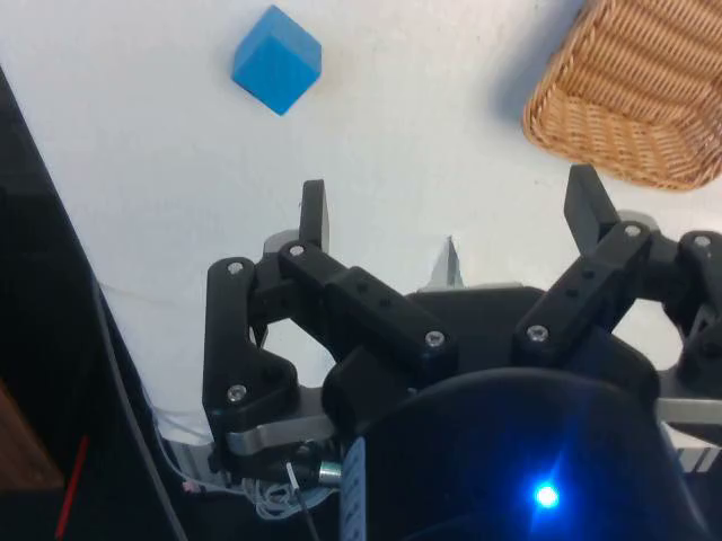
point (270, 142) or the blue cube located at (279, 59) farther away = point (270, 142)
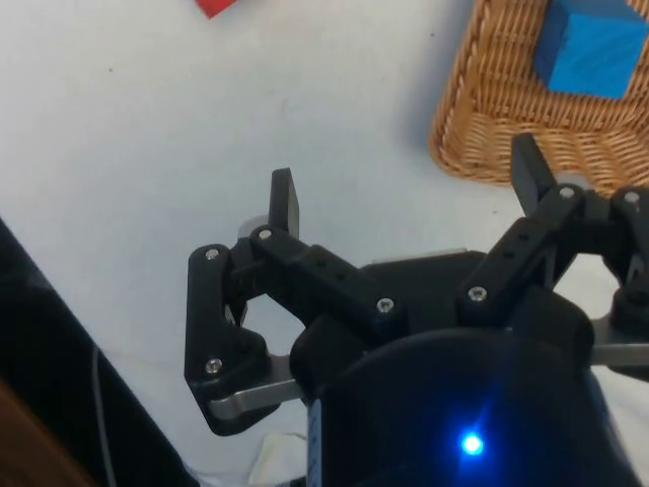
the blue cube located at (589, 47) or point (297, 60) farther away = point (297, 60)
